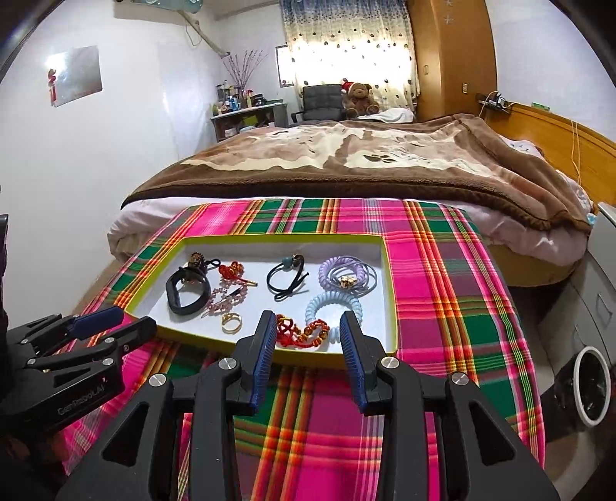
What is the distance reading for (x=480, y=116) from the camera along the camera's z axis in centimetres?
122.3

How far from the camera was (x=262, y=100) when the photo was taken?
2123 millimetres

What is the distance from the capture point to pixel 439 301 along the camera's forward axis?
21.6 centimetres

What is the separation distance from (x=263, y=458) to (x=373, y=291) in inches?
7.48

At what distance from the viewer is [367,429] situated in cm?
13.6

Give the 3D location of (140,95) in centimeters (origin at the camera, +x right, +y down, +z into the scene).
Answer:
(-122.5, -120.7, 110.3)

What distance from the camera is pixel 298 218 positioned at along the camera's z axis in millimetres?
380

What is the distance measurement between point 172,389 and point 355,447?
5.31 inches

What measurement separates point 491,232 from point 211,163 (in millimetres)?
963

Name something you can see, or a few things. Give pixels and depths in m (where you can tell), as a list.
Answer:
- black wristband (186, 292): 0.268 m
- red-gold bead bracelet (307, 332)
- gold ring (230, 323)
- purple coil tie (344, 269)
- black hair tie (287, 276)
- white-rimmed bin (591, 389)

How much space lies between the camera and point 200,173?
75.5 centimetres

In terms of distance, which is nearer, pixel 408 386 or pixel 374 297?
pixel 408 386

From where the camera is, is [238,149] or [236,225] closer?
[236,225]

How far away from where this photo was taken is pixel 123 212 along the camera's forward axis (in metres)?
0.635

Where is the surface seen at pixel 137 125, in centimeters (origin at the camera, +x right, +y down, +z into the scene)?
(-121.6, -95.8, 117.8)

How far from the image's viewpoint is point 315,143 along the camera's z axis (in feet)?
3.404

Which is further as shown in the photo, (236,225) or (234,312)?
(236,225)

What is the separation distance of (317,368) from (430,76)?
2366mm
